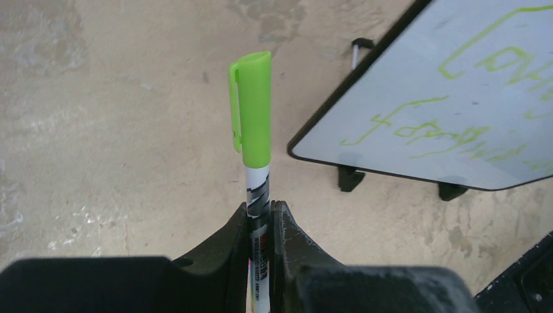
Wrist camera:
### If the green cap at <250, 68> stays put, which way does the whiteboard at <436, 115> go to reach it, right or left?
Left

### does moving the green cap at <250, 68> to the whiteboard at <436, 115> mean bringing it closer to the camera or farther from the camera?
Farther

